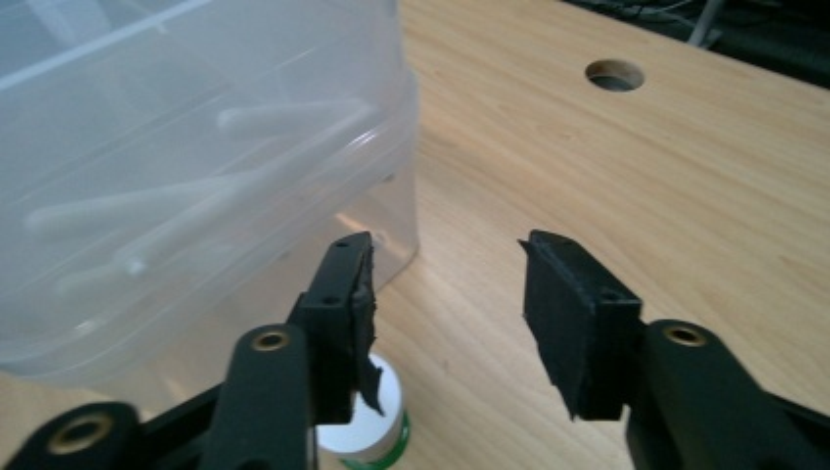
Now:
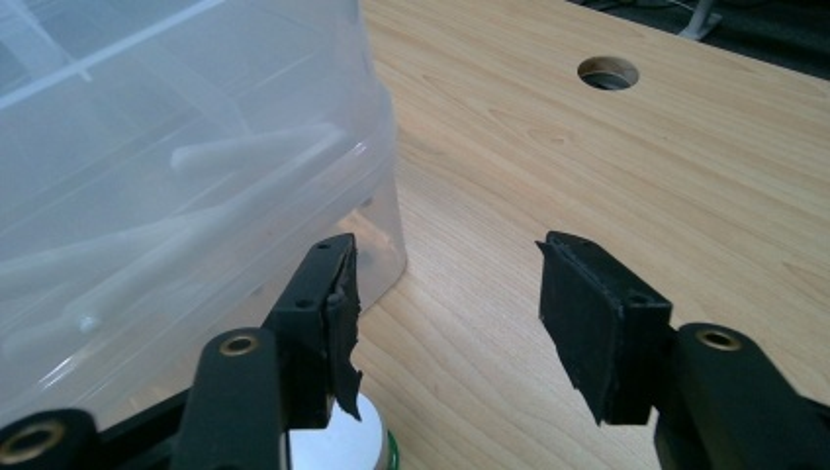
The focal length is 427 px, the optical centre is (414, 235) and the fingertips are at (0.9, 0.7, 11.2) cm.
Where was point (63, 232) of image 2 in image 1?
[120, 179]
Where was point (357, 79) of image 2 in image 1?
[387, 59]
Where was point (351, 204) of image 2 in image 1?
[374, 178]
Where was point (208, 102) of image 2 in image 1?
[254, 69]
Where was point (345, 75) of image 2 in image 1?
[377, 53]
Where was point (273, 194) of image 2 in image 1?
[305, 162]
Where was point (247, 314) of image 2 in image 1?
[277, 272]
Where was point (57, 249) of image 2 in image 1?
[114, 196]
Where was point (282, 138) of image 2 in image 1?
[318, 108]
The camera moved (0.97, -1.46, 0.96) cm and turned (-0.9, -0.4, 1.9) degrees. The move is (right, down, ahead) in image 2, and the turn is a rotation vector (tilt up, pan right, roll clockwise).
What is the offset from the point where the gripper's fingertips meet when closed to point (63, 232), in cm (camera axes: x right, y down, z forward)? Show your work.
Match in image 1: (120, 179)
Lens distortion: small
Corrected for the turn = (120, 179) rotated by (0.9, 0.4, -1.9) degrees = (122, 182)
Shift in x = 122 - 63 = 59 px
Pixels from centre = 122 - 414 = -292 px
Depth = (focal length · move right - pixels from centre · move ahead) / shift = (427 · 0.97 - (-292) · 0.96) / 59 = (414.19 - (-280.32)) / 59 = 694.51 / 59 = 11.8 cm
Right of the camera = (x - centre x) · depth / focal length = (63 - 414) · 11.8 / 427 = -9.7 cm
Down from the camera = (y - centre y) · depth / focal length = (232 - 235) · 11.8 / 427 = -0.1 cm
From the fingertips = (right, down, depth) - fingertips = (-9.7, -0.1, 11.8) - (0.9, 0.7, 11.2) = (-10.6, -0.8, 0.6) cm
Between the fingers? no
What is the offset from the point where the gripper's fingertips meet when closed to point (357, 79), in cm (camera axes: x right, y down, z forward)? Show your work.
Match in image 1: (387, 59)
Lens distortion: small
Corrected for the turn = (387, 59) rotated by (0.9, 0.4, -1.9) degrees = (384, 52)
Shift in x = 384 - 357 = 27 px
Pixels from centre = 384 - 414 = -30 px
Depth = (focal length · move right - pixels from centre · move ahead) / shift = (427 · 0.97 - (-30) · 0.96) / 27 = (414.19 - (-28.8)) / 27 = 442.99 / 27 = 16.4 cm
Right of the camera = (x - centre x) · depth / focal length = (357 - 414) · 16.4 / 427 = -2.2 cm
Down from the camera = (y - centre y) · depth / focal length = (79 - 235) · 16.4 / 427 = -6.0 cm
From the fingertips = (right, down, depth) - fingertips = (-2.2, -6.0, 16.4) - (0.9, 0.7, 11.2) = (-3.1, -6.7, 5.2) cm
Between the fingers? no
